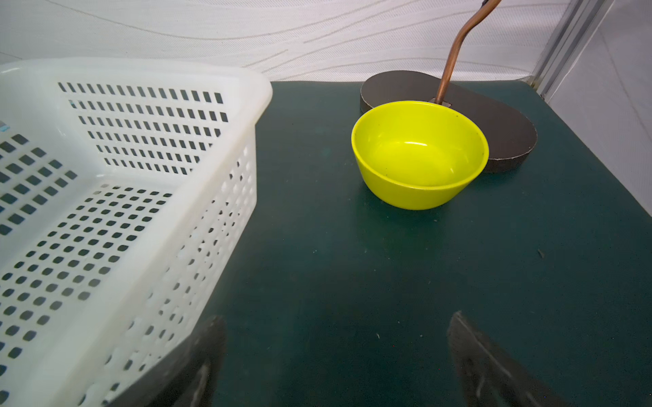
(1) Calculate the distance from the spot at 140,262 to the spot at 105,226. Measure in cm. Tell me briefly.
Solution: 20.2 centimeters
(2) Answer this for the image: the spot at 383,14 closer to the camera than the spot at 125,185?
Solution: No
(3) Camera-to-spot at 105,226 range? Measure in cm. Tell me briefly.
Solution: About 21.9 centimeters from the camera.
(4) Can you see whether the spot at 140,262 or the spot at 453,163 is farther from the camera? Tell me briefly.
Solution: The spot at 453,163, I'd say.
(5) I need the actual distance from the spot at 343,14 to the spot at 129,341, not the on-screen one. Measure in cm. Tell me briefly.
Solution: Close to 41.5 centimeters.
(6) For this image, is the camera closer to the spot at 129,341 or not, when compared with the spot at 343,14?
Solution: Yes
